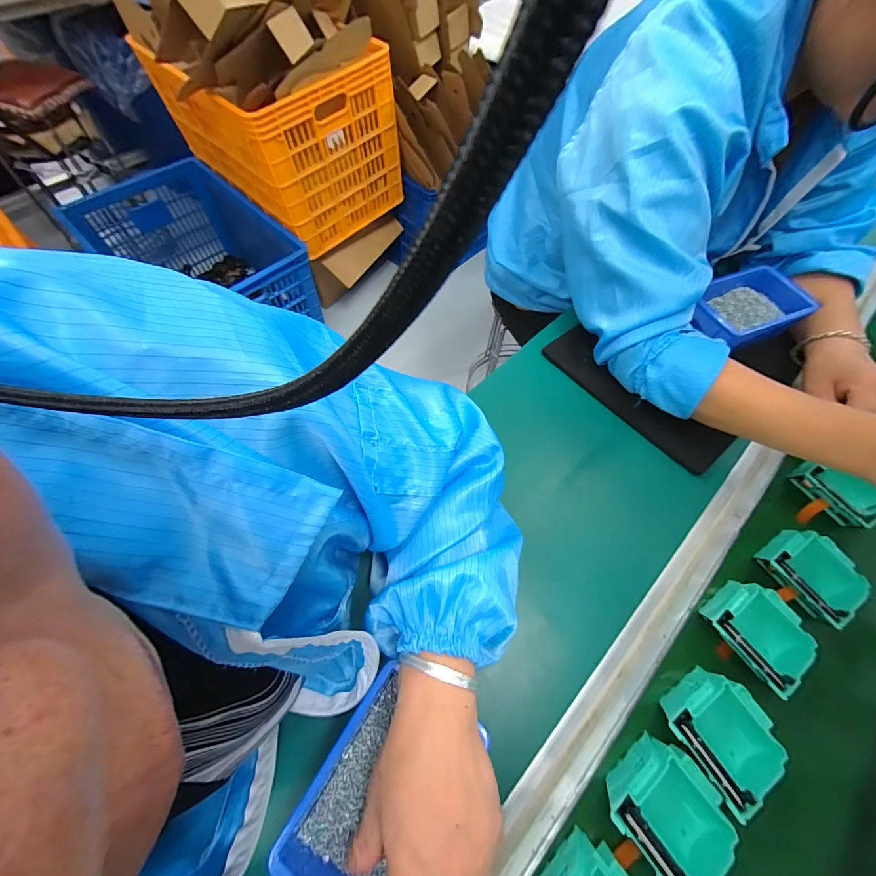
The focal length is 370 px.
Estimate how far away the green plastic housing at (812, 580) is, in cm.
37.7
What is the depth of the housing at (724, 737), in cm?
31.3
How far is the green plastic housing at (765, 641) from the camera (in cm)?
35.1
